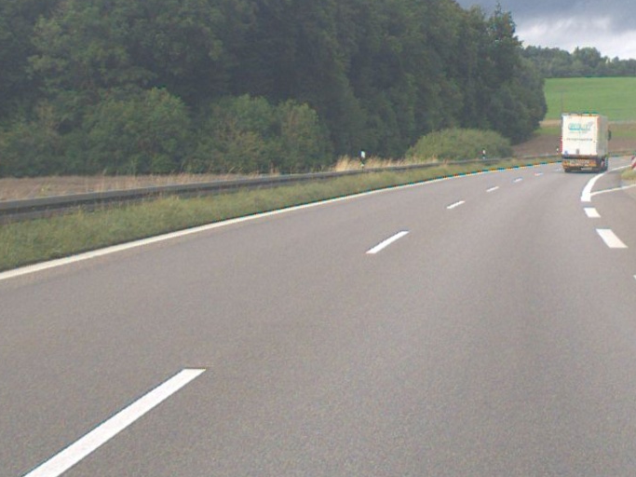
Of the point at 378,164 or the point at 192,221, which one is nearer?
the point at 192,221

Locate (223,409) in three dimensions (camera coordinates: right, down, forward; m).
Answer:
(-0.54, 0.94, 8.98)

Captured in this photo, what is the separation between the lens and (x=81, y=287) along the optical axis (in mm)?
16886

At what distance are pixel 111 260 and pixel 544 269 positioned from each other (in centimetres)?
588

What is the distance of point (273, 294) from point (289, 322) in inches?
101

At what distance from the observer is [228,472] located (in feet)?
23.9

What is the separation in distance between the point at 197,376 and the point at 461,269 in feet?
30.5

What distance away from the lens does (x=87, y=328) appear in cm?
1304

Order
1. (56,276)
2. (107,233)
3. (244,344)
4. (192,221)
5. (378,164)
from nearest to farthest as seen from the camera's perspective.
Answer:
(244,344) < (56,276) < (107,233) < (192,221) < (378,164)

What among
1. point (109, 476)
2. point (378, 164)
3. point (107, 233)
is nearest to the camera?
point (109, 476)

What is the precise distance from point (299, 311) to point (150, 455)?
662 centimetres

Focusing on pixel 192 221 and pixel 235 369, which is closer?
pixel 235 369

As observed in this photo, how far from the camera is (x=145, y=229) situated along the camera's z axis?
2637cm

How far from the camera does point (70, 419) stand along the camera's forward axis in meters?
8.73

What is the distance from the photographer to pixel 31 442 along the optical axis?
26.5ft

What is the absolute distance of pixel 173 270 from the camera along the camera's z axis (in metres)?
18.9

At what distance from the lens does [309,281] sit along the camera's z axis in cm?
1747

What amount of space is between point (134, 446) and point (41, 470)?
0.72 metres

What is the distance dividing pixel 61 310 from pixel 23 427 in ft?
19.7

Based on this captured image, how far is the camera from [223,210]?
32.4 m

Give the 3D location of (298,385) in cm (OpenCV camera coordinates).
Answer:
(-12, 90, 992)

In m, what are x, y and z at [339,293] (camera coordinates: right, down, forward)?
(0.23, 0.56, 16.14)

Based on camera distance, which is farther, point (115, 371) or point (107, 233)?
point (107, 233)
